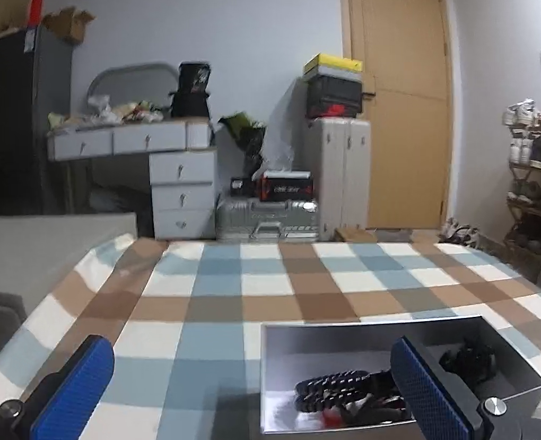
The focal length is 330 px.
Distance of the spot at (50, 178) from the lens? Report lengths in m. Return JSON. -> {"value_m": 1.60}
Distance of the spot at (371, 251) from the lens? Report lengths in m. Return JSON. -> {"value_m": 0.55}
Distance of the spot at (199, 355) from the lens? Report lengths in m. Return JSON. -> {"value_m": 0.27}
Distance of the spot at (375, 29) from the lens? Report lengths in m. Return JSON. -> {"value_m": 1.97}
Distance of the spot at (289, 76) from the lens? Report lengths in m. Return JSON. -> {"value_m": 2.00}
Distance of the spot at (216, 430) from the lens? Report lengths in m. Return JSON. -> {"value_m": 0.19}
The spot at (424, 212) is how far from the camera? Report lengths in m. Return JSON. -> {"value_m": 2.32}
